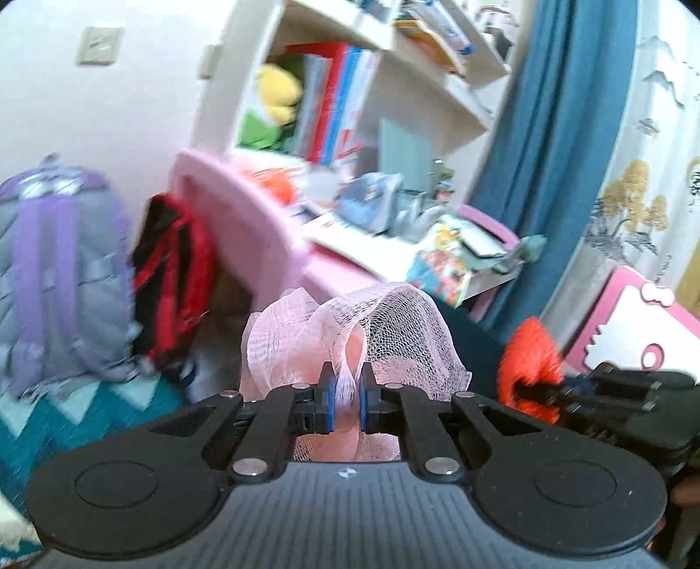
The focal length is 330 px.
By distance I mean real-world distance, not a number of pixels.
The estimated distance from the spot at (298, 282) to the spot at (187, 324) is 30.2 centimeters.
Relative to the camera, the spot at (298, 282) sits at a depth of 41.7 centimeters.
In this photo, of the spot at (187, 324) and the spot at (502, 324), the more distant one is the spot at (502, 324).
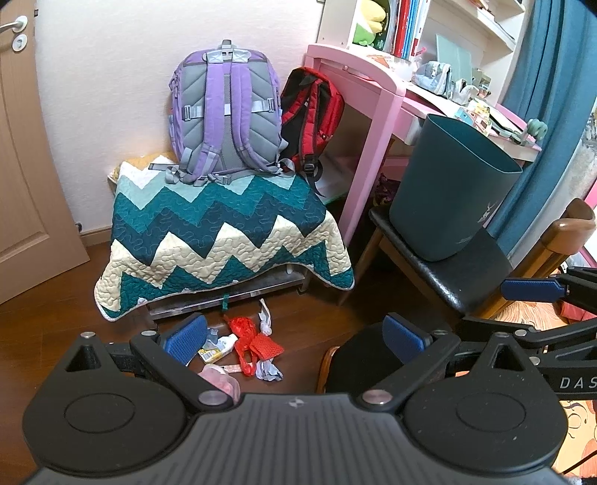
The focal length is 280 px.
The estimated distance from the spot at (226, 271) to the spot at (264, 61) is 66.5 centimeters.
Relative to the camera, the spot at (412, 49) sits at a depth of 75.0 centimeters.
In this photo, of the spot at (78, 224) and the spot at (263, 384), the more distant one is the spot at (78, 224).
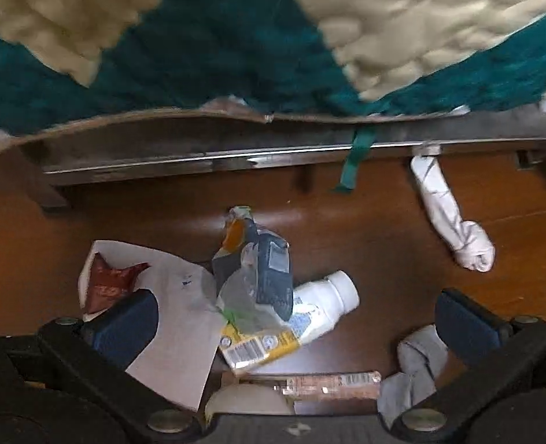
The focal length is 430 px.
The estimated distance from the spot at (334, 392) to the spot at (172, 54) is 34.4 centimeters.
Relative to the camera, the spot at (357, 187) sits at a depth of 45.3 centimeters.
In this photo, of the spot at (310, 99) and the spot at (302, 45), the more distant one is the spot at (310, 99).
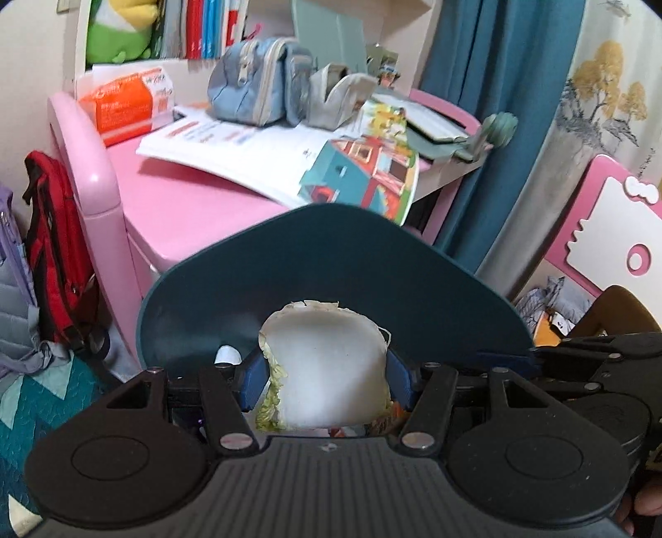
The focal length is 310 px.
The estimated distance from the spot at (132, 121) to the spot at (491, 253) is 124.0 centimeters.
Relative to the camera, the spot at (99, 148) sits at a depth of 17.5 centimeters.
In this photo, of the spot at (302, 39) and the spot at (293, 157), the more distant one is the spot at (302, 39).
